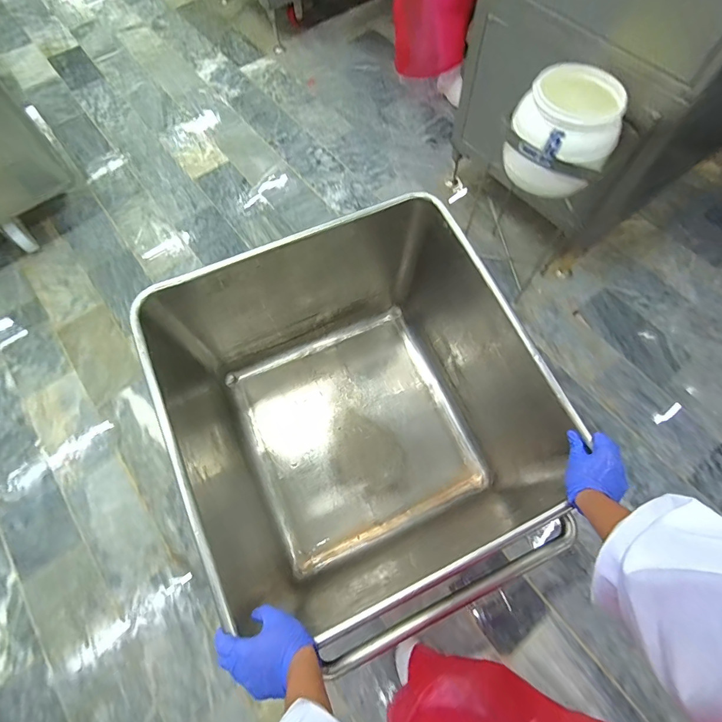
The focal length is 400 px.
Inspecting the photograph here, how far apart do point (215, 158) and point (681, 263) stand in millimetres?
2215

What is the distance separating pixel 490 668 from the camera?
76.7cm

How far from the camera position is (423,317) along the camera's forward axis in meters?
1.17

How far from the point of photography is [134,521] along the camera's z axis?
130.9cm

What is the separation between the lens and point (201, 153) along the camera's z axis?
2031mm

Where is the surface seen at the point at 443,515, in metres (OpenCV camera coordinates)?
(0.224, 0.422, 1.086)

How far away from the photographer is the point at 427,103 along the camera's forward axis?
2.21 meters

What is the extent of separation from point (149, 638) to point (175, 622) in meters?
0.08

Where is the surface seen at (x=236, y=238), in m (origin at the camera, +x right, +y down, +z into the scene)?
(-0.561, -0.553, 1.789)

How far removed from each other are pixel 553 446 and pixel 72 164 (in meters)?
2.52

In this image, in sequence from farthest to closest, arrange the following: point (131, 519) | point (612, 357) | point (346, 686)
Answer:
point (612, 357), point (131, 519), point (346, 686)

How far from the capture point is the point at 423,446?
1.19 m

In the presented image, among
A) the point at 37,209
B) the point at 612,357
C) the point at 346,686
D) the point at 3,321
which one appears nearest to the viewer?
the point at 346,686

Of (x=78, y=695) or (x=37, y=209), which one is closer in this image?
(x=78, y=695)

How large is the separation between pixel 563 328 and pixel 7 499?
2091 millimetres

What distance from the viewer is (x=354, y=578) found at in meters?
1.01

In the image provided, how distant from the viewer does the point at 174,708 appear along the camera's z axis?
110.2cm

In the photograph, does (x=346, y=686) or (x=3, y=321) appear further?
(x=3, y=321)

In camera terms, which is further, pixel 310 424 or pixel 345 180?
pixel 345 180

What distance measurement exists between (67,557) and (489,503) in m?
1.31

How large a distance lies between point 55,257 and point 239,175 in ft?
3.01

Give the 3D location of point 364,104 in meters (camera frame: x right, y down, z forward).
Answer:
(0.018, -1.394, 2.161)

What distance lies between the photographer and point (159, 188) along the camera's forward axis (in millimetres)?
1951
